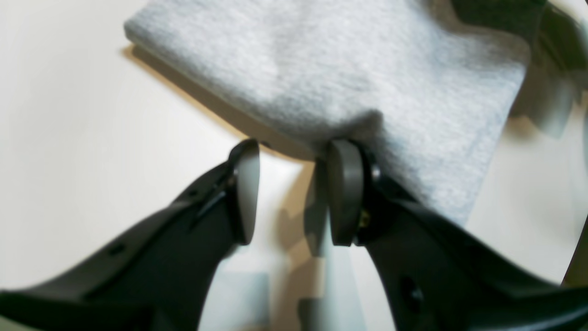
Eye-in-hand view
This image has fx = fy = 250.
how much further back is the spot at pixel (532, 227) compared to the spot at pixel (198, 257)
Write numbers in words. Three inches.
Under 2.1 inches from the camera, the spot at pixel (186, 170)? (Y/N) N.
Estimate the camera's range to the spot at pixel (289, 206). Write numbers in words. Five inches.
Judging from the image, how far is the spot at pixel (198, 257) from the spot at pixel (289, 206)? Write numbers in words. Two inches.
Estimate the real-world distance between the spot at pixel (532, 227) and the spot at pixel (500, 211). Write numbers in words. One inch.
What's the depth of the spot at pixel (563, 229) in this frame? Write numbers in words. Six inches.
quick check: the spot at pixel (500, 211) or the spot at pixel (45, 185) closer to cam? The spot at pixel (45, 185).
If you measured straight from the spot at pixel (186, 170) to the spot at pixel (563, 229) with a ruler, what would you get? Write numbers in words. Nine inches.
